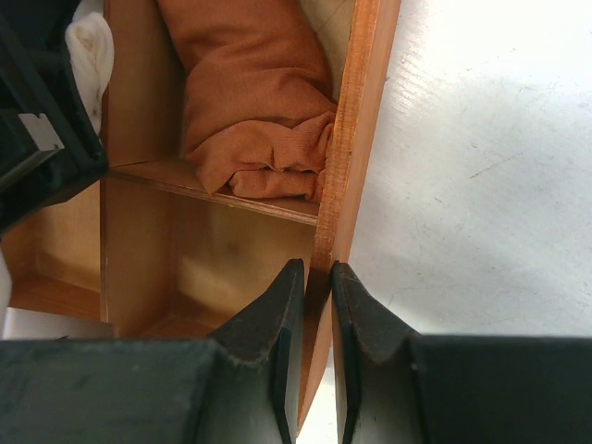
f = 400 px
pixel [499, 328]/pixel [60, 206] farther from lens: Pixel [60, 206].
depth reading for pixel [548, 67]: 13.9 centimeters.
pixel [451, 314] distance to camera: 17.2 centimeters.
lens-to-pixel [212, 253] distance: 19.8 centimeters.
camera range to pixel [117, 274]: 17.2 centimeters.
